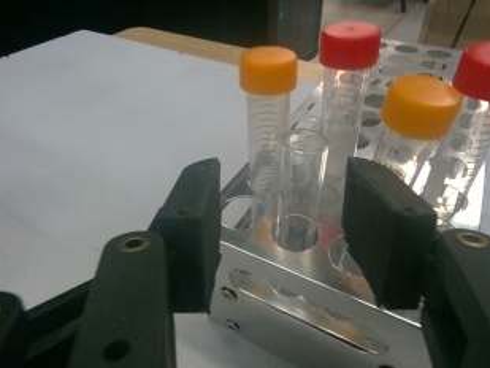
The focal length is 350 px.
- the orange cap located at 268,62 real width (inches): 0.8
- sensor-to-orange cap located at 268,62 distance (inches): 4.6
